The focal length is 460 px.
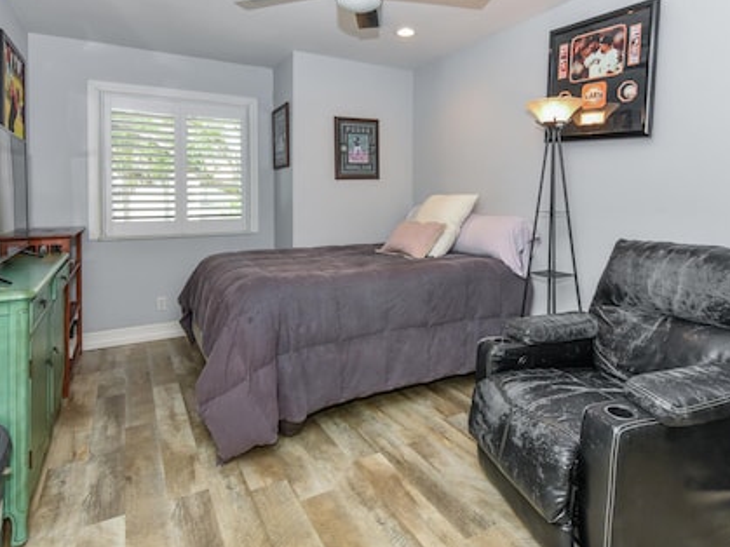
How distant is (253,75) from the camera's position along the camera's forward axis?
14.5 feet

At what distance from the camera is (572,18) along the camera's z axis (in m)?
2.88

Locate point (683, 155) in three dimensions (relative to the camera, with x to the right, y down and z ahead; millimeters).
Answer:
(1712, -637, 2396)

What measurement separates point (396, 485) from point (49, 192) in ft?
11.6

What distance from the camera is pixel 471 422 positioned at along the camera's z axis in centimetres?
207

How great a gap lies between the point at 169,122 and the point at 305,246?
163 cm

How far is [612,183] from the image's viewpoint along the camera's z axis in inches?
110

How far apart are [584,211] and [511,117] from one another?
0.96 m

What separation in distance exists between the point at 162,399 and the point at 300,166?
2199mm

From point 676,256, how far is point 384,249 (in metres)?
2.06

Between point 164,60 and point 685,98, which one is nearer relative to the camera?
point 685,98

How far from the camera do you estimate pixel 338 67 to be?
13.7 feet

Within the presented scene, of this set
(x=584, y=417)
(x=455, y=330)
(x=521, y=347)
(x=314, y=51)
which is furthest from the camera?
(x=314, y=51)

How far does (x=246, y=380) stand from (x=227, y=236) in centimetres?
252

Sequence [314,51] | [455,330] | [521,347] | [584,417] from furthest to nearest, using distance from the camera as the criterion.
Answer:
[314,51]
[455,330]
[521,347]
[584,417]

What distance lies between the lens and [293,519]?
1.90 m

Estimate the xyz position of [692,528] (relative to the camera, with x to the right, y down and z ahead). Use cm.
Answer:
(107, 83, 155)

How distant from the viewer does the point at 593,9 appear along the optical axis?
2.75 metres

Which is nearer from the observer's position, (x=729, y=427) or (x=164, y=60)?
(x=729, y=427)

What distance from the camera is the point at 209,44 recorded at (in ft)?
12.3

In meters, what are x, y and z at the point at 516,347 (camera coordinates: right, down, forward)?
(0.68, 0.32, 2.09)

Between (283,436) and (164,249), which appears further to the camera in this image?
(164,249)

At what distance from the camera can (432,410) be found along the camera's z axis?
2810 millimetres
